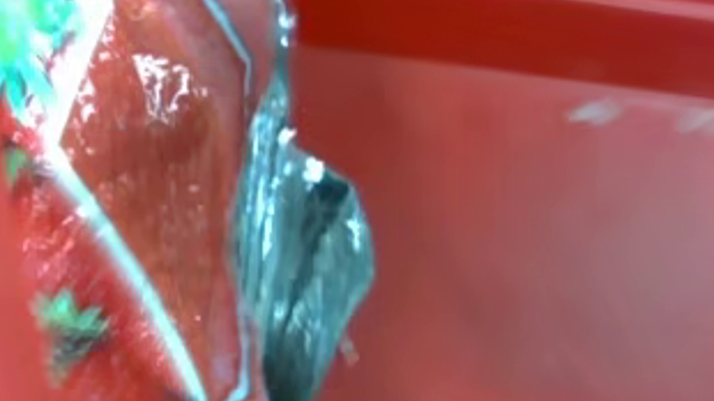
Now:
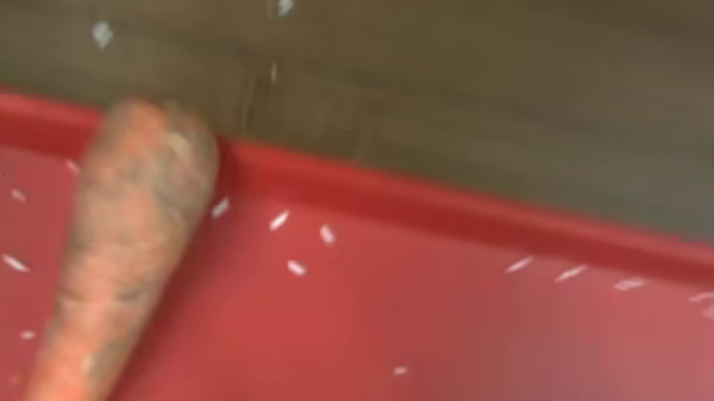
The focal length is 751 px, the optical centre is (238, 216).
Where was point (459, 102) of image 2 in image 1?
out of view
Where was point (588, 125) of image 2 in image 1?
out of view
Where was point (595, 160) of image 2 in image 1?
out of view
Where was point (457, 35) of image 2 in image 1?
out of view
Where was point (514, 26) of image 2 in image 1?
out of view
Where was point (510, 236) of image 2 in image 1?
[560, 33]
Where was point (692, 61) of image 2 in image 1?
out of view
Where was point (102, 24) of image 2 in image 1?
out of view
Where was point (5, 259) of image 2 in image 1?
out of view
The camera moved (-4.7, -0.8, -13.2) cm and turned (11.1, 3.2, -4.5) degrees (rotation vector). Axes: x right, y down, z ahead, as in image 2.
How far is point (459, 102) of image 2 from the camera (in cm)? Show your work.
Match in image 1: out of view, so can't triangulate
Depth by eye: about 26.3 cm
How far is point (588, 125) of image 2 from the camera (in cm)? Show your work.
Match in image 1: out of view, so can't triangulate
Depth by eye: about 27.3 cm
